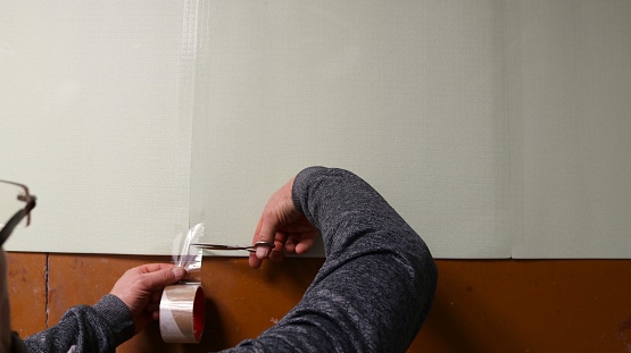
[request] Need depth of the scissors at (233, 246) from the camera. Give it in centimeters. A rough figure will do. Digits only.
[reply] 114
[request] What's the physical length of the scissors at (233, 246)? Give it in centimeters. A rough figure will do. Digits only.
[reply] 13
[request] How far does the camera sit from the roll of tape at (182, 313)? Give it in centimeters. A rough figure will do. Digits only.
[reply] 107
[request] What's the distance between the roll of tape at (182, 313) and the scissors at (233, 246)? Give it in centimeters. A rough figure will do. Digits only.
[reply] 13
